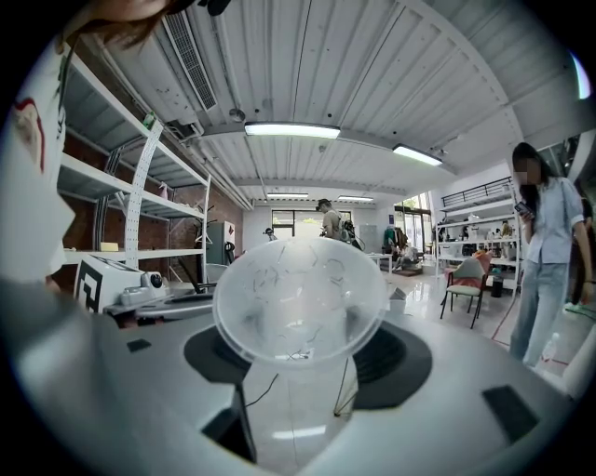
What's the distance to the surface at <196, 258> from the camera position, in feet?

6.9 feet

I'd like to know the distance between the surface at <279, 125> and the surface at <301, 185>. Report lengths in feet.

7.7 feet

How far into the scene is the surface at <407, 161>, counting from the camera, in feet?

8.3 feet

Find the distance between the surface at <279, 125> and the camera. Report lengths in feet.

4.7 feet

